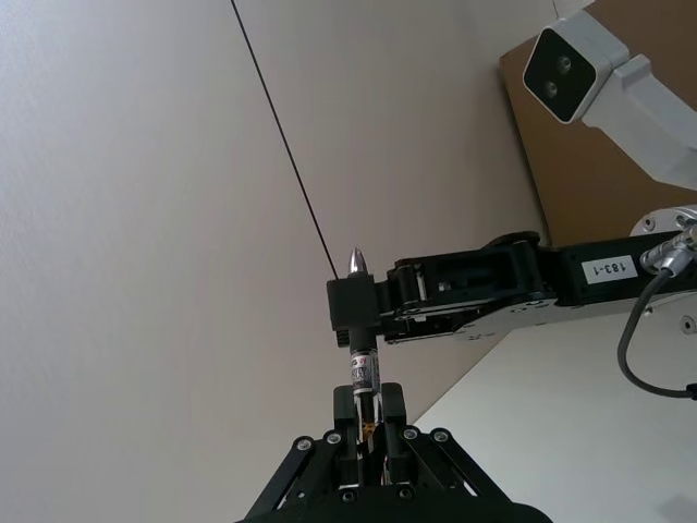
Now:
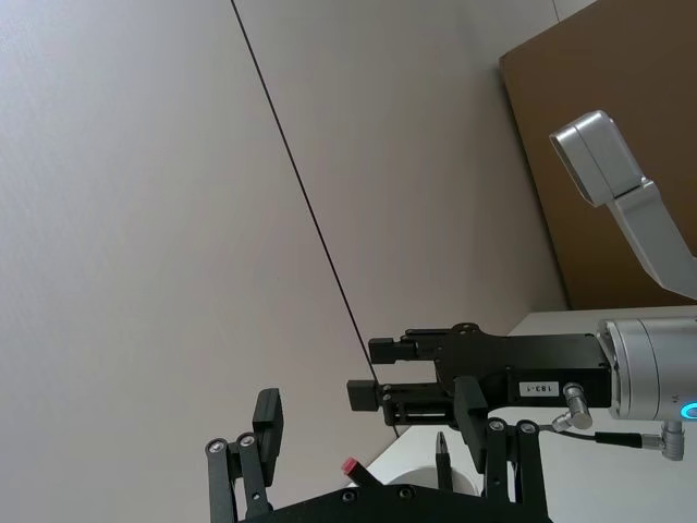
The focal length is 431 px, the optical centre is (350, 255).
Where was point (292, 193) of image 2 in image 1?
[291, 192]
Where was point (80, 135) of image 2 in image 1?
[79, 135]
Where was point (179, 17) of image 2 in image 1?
[178, 17]
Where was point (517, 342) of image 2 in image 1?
moved
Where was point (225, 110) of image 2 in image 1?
[225, 110]
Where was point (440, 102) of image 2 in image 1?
[440, 102]
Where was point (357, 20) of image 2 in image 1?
[357, 19]
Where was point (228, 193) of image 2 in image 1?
[227, 192]
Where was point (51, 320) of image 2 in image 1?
[51, 319]
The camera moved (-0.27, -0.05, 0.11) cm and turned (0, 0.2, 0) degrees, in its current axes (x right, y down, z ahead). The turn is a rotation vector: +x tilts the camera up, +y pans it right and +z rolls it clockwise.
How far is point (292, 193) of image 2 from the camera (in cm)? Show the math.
Same point in image 1: (291, 192)
Lens distortion: small
Corrected for the turn = (291, 192) rotated by (0, -0.2, 0) degrees = (289, 192)
Parallax in x = 289 - 292 = -3 px, too small to triangulate
Depth ≈ 54.3 cm
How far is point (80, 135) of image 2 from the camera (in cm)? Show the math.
Same point in image 1: (79, 135)
Lens distortion: small
Corrected for the turn = (79, 135) rotated by (0, -0.2, 0) degrees = (77, 135)
Parallax in x = 77 - 80 = -3 px, too small to triangulate
Depth ≈ 40.1 cm
